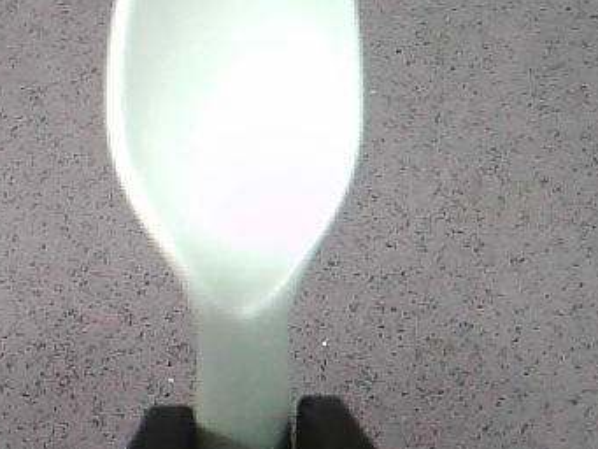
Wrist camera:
<question>How far does the pale mint-green spoon @ (x=234, y=121) lie from the point of view of this shot?</question>
<answer>Its depth is about 0.106 m.</answer>
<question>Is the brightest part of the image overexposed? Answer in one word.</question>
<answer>Yes</answer>
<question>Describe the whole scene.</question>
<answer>A pale mint-green utensil that looks like a spoon or scoop is held upright in the view, with its handle between two dark gripper fingers at the bottom edge. Behind it is a greyish, speckled surface with small dark flecks and a few white ones.</answer>
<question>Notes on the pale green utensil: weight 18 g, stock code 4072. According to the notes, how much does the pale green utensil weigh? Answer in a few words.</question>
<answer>18 g</answer>
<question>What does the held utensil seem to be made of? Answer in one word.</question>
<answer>Plastic</answer>
